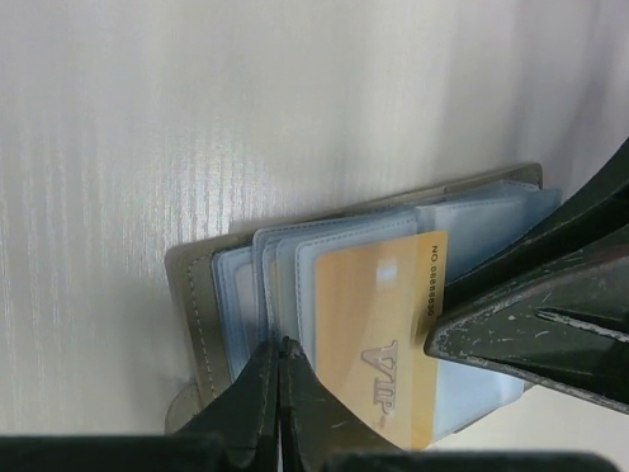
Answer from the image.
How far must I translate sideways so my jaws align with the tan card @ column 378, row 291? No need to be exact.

31 mm to the right

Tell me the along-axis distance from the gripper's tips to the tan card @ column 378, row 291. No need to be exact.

18 mm

